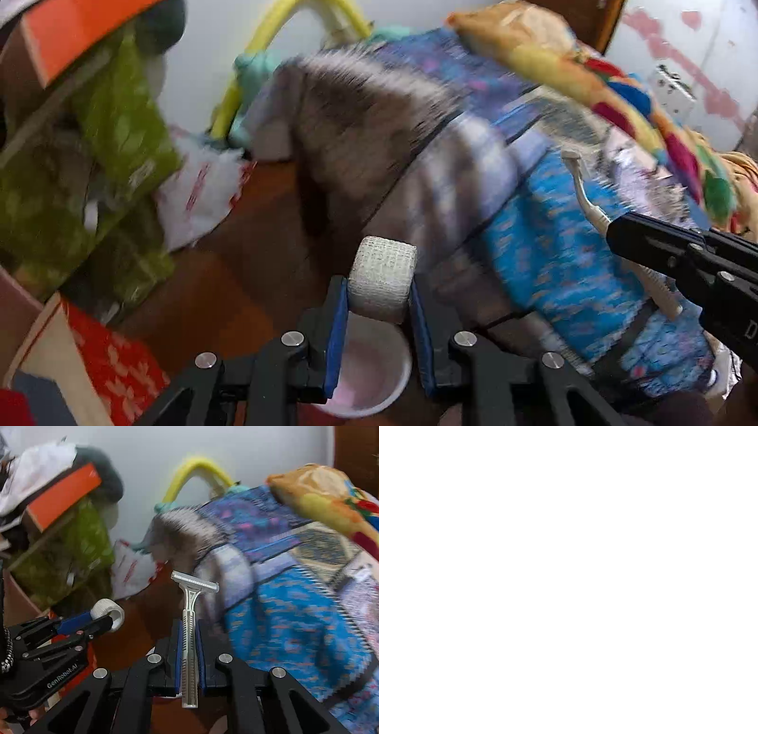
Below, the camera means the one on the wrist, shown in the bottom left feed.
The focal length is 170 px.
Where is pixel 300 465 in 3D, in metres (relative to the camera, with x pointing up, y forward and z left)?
(1.322, 1.361, -1.283)

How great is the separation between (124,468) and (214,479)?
63.7 cm

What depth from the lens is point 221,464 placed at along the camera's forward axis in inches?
41.15

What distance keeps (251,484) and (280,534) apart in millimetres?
1204

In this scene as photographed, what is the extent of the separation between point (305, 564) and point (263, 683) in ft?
1.091

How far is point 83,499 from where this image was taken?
0.452 metres

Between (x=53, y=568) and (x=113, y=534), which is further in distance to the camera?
(x=113, y=534)

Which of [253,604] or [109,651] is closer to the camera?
[253,604]

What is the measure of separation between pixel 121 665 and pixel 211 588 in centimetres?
73.3

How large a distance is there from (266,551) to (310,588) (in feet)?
0.421

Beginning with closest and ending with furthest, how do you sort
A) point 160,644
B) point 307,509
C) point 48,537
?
point 160,644 < point 48,537 < point 307,509

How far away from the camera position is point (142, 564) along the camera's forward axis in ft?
2.934

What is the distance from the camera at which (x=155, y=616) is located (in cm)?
83.8

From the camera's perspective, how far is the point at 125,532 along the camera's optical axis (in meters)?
1.040

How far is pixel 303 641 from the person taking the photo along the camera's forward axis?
9.08 inches

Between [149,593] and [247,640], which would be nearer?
[247,640]

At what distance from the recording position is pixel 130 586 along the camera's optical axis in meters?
0.912

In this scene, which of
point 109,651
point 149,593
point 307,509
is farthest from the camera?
point 149,593

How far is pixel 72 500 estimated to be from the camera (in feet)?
1.311

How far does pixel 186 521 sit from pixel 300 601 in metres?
0.319

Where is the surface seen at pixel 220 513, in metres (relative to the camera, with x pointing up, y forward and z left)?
(0.169, 0.415, -0.080)

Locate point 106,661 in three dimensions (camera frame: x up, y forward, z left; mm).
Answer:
(-392, 699, 402)

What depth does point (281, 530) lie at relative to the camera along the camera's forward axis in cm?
37.6
